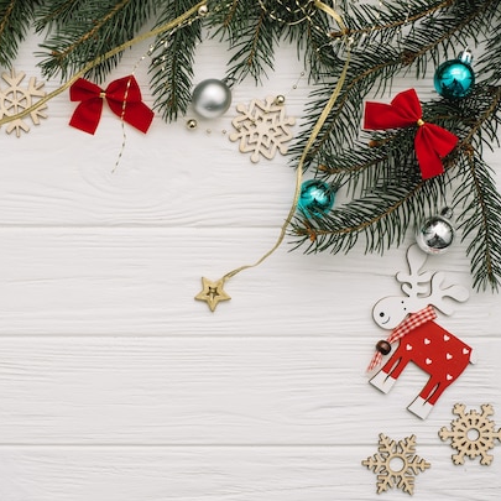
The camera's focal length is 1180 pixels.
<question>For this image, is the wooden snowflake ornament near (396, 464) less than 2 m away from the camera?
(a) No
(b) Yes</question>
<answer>b</answer>
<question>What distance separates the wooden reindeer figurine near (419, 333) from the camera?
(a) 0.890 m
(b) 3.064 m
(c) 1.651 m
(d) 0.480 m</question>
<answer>a</answer>
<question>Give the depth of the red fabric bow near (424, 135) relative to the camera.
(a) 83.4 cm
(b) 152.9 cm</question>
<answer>a</answer>
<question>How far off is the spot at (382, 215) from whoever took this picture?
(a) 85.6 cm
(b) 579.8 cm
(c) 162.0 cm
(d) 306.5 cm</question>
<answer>a</answer>
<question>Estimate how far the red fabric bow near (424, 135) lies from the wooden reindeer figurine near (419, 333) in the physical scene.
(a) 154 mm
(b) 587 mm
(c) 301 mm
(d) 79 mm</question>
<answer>a</answer>
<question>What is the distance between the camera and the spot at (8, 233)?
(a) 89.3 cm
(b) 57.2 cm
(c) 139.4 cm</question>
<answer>a</answer>
